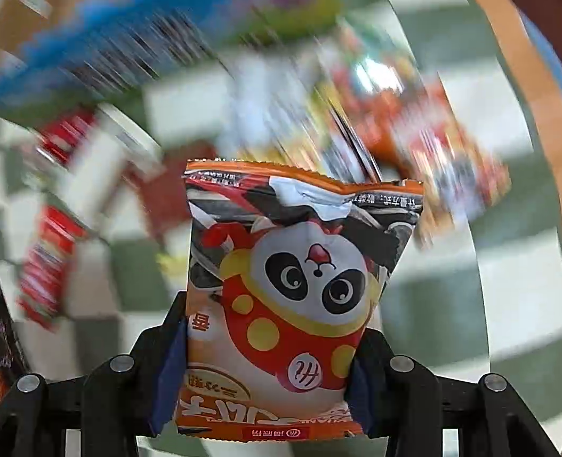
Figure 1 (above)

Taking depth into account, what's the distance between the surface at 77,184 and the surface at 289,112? 0.216 metres
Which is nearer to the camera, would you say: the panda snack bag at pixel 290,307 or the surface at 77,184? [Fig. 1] the panda snack bag at pixel 290,307
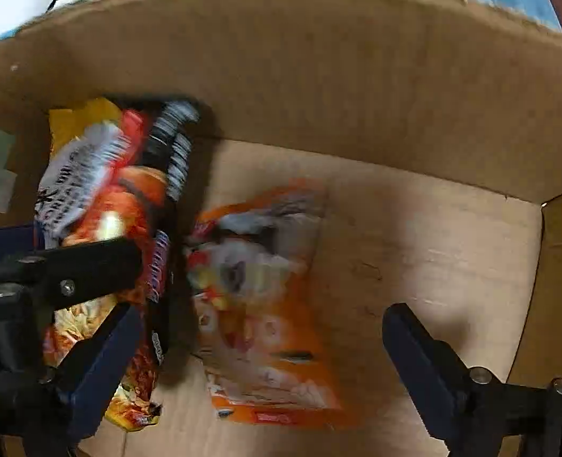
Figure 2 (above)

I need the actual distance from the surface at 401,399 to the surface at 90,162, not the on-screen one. 0.202 metres
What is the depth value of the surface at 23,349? 0.062 metres
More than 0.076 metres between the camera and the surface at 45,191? yes
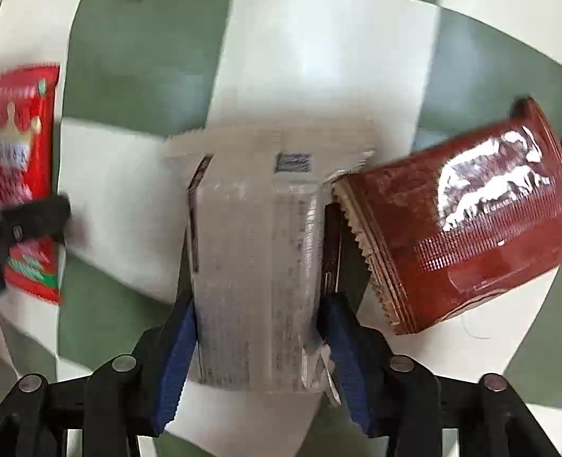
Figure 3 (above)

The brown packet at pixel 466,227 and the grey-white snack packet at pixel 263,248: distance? 0.068 metres
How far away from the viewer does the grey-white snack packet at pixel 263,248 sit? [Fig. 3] 0.095 metres
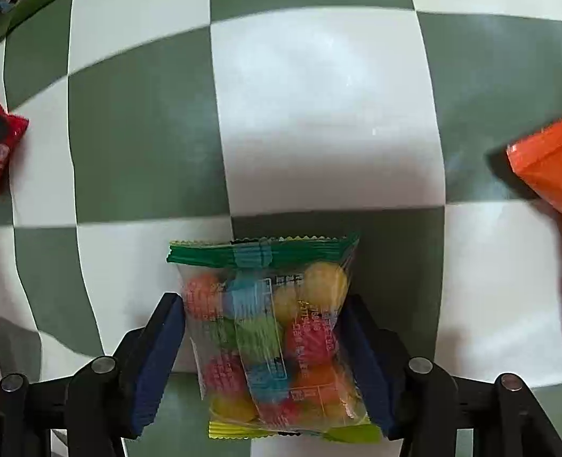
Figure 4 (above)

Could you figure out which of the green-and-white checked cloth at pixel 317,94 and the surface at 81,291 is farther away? the surface at 81,291
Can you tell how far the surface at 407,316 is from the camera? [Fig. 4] 0.104 metres
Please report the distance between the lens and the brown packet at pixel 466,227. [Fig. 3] 0.098 metres
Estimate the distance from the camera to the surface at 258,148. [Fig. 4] 0.105 metres
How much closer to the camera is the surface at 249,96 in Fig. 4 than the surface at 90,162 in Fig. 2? 0.044 metres
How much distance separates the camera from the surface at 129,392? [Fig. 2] 0.135 metres
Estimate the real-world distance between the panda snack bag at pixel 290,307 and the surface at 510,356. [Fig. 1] 0.211 metres
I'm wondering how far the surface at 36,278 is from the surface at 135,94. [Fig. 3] 0.123 metres
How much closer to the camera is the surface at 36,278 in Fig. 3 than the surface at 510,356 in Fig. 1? 0.037 metres
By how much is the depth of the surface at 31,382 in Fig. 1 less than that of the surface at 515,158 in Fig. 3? 0.031 metres
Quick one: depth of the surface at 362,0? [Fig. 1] 0.234 metres
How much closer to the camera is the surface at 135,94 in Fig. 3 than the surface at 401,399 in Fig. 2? 0.033 metres
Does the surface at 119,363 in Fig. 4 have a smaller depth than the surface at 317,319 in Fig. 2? yes
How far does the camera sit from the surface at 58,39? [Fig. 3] 0.113 metres
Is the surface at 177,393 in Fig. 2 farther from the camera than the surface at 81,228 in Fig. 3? yes
